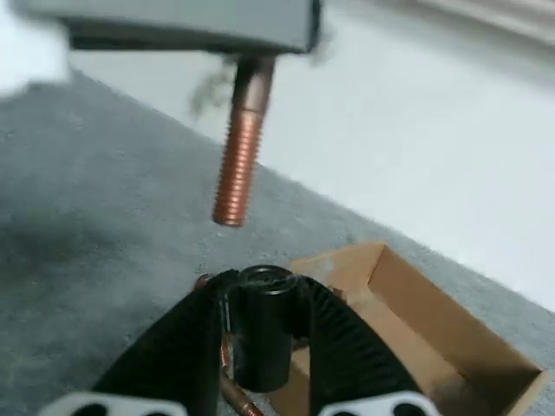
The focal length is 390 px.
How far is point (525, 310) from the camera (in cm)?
43.9
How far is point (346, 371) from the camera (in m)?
0.086
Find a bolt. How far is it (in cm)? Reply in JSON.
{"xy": [238, 146], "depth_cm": 10.3}
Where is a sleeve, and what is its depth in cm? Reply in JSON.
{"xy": [260, 334], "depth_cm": 11.4}
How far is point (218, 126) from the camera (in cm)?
56.2
